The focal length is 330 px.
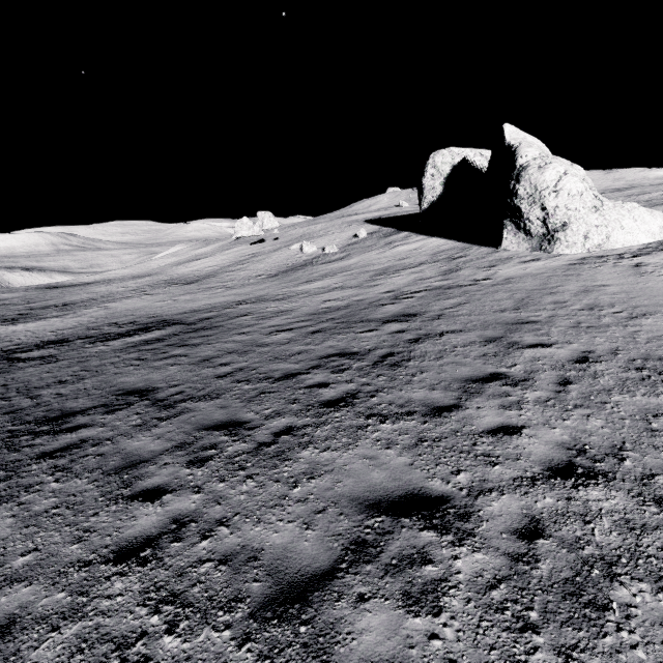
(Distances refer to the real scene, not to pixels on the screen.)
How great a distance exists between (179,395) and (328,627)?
705 cm

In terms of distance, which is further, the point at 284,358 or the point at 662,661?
the point at 284,358

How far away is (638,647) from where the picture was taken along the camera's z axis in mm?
2732

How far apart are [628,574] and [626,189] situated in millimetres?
38285

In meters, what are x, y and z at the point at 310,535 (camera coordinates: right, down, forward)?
(-0.26, 2.51, 4.09)

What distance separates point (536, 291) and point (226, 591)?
45.9 feet

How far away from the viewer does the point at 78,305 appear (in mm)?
36312

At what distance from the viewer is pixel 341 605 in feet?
10.7

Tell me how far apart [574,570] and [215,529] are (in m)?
4.09

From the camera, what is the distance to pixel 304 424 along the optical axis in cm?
655

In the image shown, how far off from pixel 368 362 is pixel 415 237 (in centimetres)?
2470

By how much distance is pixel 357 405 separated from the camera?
6.99 m

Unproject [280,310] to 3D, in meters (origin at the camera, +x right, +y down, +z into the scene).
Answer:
(-2.77, -1.15, 17.88)

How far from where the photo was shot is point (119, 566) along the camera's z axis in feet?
13.0

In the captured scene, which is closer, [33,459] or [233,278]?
[33,459]

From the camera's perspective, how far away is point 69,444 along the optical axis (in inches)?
274

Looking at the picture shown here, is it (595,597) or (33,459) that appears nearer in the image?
(595,597)

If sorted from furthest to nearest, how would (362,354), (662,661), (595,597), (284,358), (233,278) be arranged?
(233,278) > (284,358) > (362,354) > (595,597) > (662,661)

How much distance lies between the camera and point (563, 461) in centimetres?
480

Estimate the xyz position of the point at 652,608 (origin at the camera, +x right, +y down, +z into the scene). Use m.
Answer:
(2.89, 2.50, 2.99)

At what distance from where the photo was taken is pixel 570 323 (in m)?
9.83

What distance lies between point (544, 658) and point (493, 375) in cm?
538

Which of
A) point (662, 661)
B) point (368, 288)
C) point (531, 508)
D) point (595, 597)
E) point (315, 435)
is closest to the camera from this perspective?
point (662, 661)
